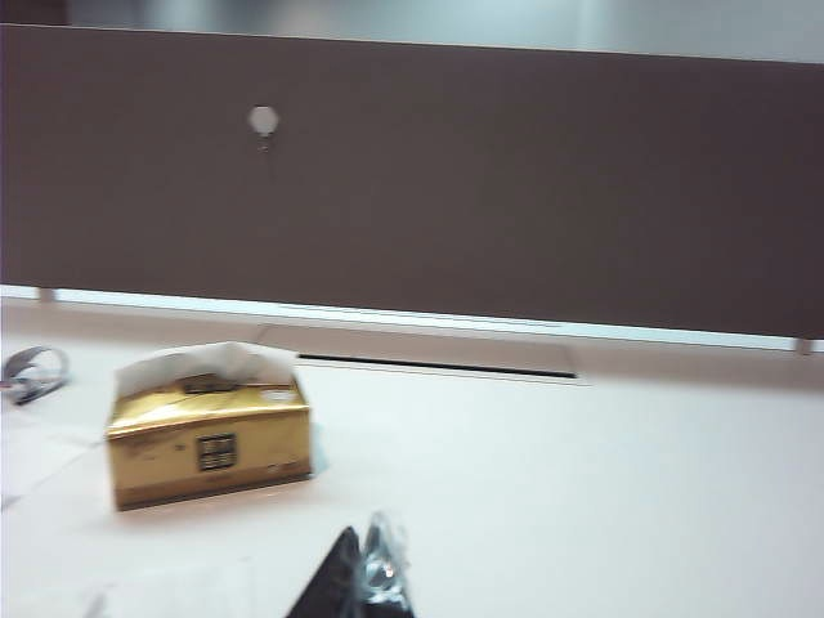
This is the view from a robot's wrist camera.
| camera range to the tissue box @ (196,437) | 40.2 centimetres. |
